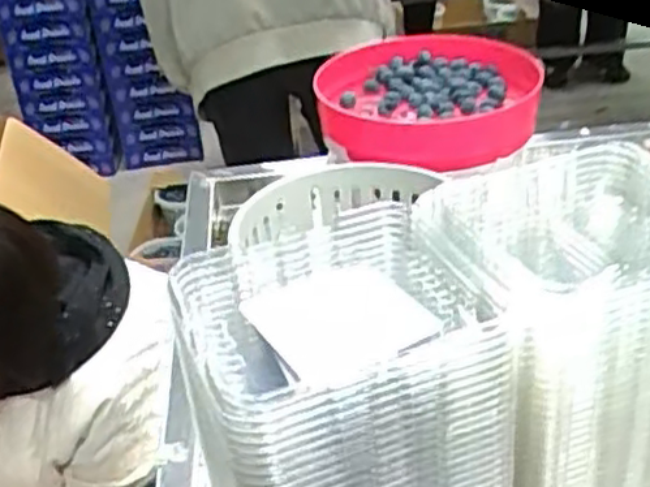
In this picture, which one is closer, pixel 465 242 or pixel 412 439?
pixel 412 439

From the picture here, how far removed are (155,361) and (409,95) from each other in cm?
51.8

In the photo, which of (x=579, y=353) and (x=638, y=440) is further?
(x=638, y=440)

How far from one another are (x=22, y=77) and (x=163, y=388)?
1572mm

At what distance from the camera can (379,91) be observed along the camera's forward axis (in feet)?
2.634

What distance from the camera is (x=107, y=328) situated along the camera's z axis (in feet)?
3.490

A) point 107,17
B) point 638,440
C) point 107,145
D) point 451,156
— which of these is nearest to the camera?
point 638,440

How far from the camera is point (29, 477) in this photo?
1.070 metres

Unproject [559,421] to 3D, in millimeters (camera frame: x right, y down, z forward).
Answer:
(104, 79, 385)

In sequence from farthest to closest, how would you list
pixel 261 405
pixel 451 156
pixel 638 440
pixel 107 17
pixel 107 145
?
pixel 107 145 → pixel 107 17 → pixel 451 156 → pixel 638 440 → pixel 261 405

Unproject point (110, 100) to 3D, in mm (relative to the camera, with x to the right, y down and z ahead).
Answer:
(-643, -427, 2573)

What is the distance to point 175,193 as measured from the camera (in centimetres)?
218.4

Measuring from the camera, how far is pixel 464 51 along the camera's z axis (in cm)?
87.3

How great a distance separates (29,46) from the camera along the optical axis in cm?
236.2

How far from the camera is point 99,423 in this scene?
103.6cm

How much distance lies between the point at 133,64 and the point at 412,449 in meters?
2.132

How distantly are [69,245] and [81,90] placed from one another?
1351 millimetres

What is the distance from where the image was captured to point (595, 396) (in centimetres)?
38.1

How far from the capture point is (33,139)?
5.584 ft

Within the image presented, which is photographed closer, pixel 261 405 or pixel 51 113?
pixel 261 405

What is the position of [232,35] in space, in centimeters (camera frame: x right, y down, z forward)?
(-15.4, -34.6, 143.5)

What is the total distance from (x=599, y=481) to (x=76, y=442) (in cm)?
77.8

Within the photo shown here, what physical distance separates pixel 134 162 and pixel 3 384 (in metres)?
1.729
